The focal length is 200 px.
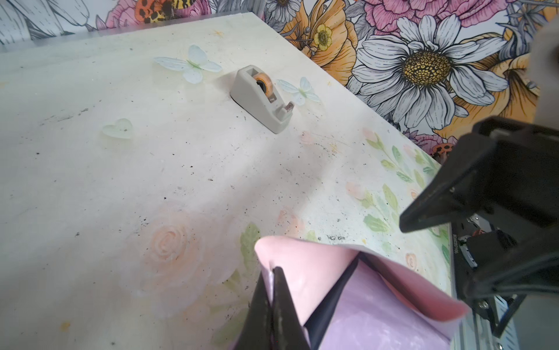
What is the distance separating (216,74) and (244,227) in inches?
11.40

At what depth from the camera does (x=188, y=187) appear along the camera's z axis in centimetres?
25.3

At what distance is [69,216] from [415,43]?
0.724 meters

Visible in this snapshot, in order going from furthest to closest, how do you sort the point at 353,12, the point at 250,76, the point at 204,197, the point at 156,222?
the point at 353,12
the point at 250,76
the point at 204,197
the point at 156,222

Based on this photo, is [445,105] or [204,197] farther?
[445,105]

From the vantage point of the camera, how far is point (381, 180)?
0.410 metres

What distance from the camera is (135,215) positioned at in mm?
216

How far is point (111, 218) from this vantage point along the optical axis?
0.206 meters

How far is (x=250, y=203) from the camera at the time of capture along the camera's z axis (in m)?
0.274

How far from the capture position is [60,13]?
306 millimetres

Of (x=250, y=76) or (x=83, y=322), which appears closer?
(x=83, y=322)

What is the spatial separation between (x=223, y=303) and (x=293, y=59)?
54.1cm

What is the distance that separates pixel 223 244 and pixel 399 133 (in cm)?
55.0

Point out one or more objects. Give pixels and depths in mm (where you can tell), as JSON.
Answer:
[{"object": "grey tape dispenser", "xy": [261, 97], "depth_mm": 339}, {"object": "box", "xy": [332, 294]}]

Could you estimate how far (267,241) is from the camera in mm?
94

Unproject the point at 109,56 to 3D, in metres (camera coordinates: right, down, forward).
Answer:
(-0.262, -0.168, 0.316)

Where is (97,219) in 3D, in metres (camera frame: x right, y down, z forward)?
(-0.180, 0.049, 0.202)

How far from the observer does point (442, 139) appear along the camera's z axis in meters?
0.575
